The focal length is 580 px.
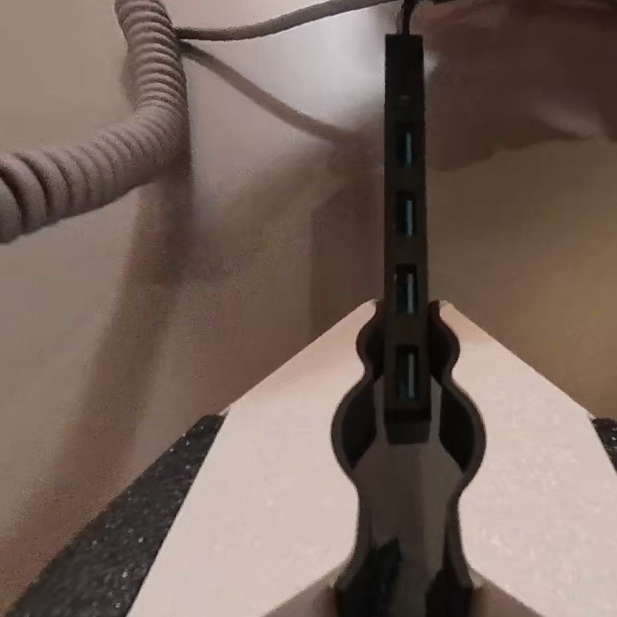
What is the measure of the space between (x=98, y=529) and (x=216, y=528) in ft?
0.050

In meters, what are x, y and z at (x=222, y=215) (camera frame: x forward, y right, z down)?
(0.199, -0.026, -0.029)

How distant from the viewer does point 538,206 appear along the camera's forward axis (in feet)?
0.623

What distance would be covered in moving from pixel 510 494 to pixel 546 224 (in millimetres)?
134

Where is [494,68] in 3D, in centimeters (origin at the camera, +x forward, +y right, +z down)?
(22.2, 7.3, -9.1)

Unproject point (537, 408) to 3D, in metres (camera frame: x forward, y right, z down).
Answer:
(0.091, 0.039, 0.017)

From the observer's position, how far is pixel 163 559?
0.239 feet

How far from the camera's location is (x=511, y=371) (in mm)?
101

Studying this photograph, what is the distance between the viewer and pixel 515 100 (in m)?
0.214

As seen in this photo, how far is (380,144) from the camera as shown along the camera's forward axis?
0.682 feet

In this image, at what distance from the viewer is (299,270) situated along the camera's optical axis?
0.186 metres

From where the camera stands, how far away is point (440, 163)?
0.662 feet

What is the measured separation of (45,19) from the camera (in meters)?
0.250

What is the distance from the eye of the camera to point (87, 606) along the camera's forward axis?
0.223 feet
